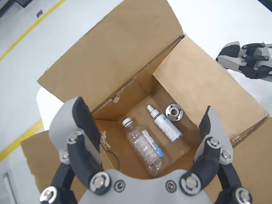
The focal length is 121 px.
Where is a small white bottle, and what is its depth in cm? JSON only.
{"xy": [165, 125], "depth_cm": 36.2}
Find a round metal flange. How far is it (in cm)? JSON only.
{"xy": [174, 112], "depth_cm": 38.2}
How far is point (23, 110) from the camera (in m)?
1.350
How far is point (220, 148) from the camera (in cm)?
7.9
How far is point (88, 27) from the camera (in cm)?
137.2
